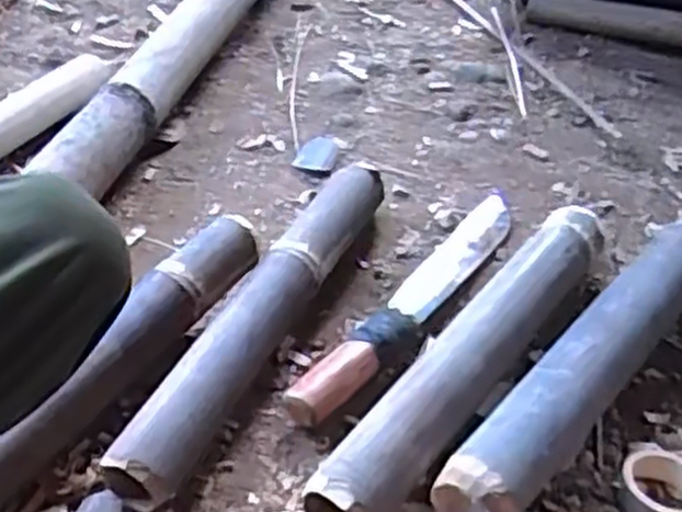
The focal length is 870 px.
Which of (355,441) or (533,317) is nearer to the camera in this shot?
(355,441)

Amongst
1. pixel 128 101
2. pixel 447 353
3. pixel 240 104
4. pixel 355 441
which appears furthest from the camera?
pixel 240 104

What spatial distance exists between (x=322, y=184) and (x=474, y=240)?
0.166 meters

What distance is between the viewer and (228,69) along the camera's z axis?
3.544 feet

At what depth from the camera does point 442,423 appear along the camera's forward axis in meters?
0.626

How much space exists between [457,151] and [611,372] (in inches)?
13.99

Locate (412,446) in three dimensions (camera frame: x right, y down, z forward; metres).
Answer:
(0.048, 0.129, 0.611)

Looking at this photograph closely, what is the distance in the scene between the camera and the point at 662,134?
1.015 metres

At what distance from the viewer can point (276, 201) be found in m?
0.886

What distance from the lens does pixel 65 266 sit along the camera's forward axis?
0.477 meters

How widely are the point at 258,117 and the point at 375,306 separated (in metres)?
0.322

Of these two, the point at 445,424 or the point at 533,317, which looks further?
the point at 533,317

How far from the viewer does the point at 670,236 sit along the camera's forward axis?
809 millimetres

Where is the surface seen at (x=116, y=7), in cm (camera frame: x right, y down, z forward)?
(-32.1, -35.6, 120.3)

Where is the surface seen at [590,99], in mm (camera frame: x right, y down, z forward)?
(296, -188, 1052)

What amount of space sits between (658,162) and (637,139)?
0.154ft

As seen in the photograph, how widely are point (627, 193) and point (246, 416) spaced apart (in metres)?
0.480

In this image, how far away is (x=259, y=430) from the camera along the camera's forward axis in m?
0.672

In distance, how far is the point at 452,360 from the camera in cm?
66.9

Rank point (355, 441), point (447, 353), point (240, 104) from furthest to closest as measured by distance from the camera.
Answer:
1. point (240, 104)
2. point (447, 353)
3. point (355, 441)

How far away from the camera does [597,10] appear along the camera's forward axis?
114.5 cm

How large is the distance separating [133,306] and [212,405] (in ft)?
0.360

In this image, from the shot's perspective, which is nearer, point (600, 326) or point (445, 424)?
point (445, 424)
